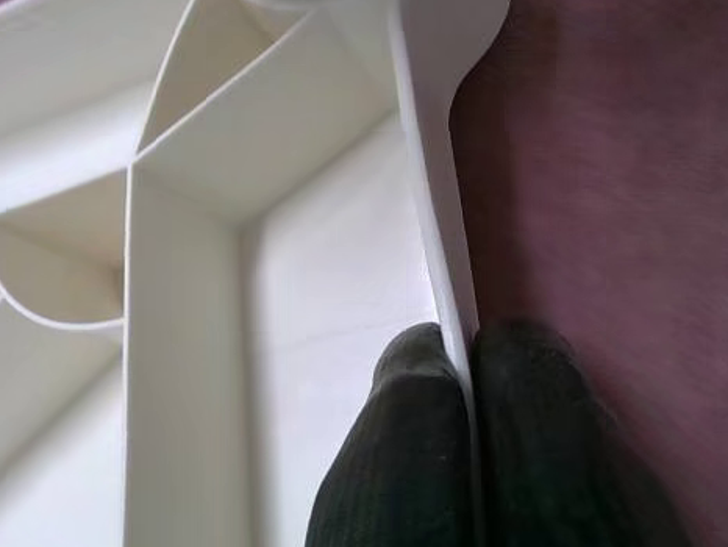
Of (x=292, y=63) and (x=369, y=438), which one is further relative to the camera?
(x=292, y=63)

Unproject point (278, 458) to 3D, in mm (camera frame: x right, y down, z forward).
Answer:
(-18, 39, 132)

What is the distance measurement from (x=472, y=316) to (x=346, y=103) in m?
0.067

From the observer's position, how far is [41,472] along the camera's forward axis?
0.169 meters

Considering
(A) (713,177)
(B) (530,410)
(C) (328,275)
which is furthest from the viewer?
(C) (328,275)

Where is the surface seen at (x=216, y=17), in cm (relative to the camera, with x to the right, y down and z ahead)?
(-3.1, -5.4, 14.0)

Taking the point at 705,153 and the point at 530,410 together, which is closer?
the point at 530,410

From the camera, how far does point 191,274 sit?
145 millimetres

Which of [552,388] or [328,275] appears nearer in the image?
[552,388]

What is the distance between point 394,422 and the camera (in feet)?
0.218

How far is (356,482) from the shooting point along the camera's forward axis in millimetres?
62

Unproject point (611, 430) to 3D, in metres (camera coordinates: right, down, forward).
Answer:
(0.025, 0.016, 0.062)

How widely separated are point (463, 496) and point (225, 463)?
0.278 ft

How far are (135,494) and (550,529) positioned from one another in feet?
0.270

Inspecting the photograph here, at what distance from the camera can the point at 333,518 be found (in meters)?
0.060

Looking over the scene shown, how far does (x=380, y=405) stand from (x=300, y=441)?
0.065 metres

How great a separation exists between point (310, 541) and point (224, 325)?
90mm

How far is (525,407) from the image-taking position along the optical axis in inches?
2.59

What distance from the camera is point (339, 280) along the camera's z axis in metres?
0.141

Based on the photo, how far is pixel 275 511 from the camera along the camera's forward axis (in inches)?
5.01

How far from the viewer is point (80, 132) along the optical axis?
0.658 ft

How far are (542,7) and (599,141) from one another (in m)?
0.033

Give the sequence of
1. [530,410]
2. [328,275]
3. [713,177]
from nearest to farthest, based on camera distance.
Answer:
[530,410] < [713,177] < [328,275]
